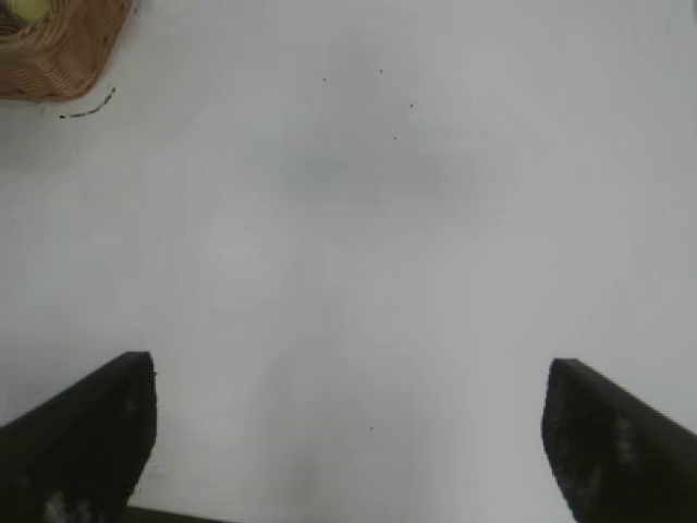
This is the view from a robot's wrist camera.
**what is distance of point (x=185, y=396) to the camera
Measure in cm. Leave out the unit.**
33.1

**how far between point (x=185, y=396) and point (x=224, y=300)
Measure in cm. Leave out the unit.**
6.4

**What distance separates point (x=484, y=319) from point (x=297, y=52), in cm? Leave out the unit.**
27.0

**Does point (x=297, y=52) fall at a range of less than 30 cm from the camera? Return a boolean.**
false

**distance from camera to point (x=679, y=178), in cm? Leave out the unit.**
40.6

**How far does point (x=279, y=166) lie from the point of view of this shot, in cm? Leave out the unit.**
41.3

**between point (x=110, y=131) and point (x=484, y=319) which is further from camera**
point (x=110, y=131)

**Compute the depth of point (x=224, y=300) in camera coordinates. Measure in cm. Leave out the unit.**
36.1

